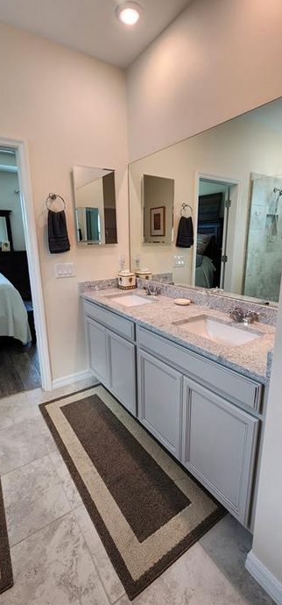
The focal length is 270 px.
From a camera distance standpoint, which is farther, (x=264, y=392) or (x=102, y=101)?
(x=102, y=101)

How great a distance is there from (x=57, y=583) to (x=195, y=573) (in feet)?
1.91

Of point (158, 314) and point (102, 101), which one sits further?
point (102, 101)

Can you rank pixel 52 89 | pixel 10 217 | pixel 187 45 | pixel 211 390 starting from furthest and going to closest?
1. pixel 10 217
2. pixel 52 89
3. pixel 187 45
4. pixel 211 390

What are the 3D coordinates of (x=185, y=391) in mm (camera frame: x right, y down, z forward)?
(226, 455, 1366)

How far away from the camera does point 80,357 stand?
261cm

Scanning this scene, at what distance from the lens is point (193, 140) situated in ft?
5.96

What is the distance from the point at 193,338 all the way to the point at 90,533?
42.1 inches

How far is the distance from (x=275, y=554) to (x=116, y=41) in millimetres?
3117

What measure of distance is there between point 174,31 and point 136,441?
280 cm

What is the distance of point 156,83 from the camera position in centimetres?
200

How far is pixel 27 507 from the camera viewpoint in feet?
4.72

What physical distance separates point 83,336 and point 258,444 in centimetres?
185

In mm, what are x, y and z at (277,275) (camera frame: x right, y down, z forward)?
(763, -150, 1486)

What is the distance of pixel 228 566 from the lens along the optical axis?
117 cm

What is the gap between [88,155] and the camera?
89.4 inches

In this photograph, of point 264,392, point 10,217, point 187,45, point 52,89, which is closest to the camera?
point 264,392

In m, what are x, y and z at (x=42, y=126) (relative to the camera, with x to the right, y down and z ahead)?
(-0.76, -1.35, 2.02)

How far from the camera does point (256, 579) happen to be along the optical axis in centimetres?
112

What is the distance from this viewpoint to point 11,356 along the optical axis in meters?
3.20

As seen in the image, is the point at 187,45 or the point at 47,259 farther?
the point at 47,259

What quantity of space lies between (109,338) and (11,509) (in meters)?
1.13

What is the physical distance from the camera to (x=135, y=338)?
1.73m
